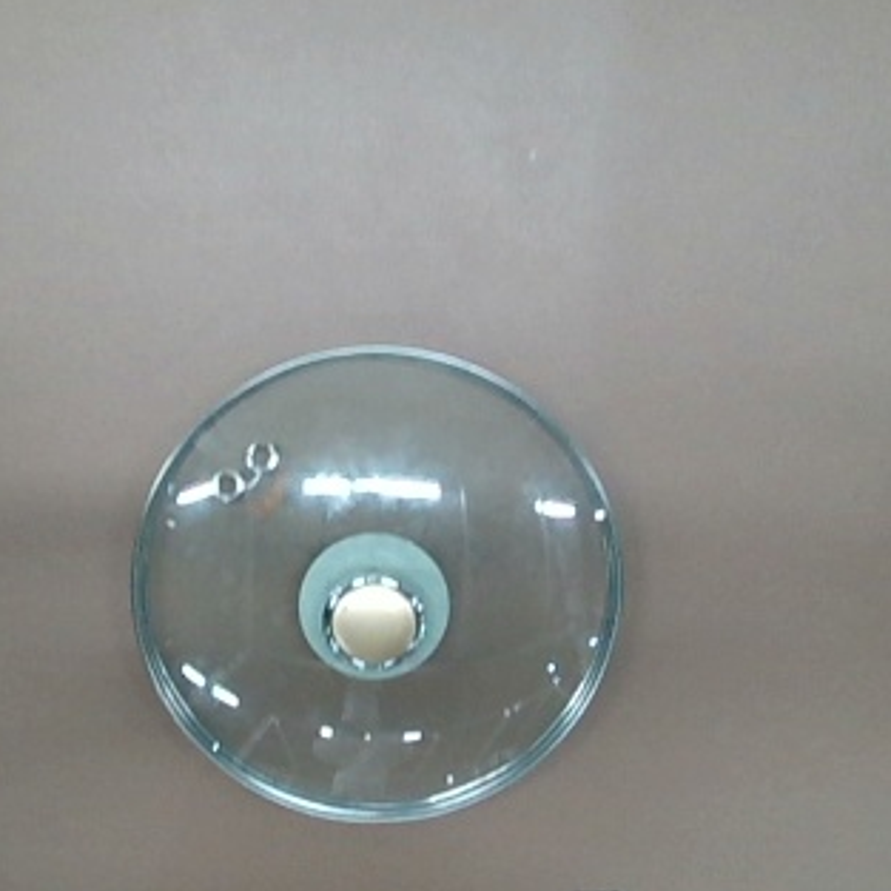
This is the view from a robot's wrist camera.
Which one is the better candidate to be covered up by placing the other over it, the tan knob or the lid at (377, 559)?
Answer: The tan knob.
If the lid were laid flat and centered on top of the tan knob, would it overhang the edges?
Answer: Yes.
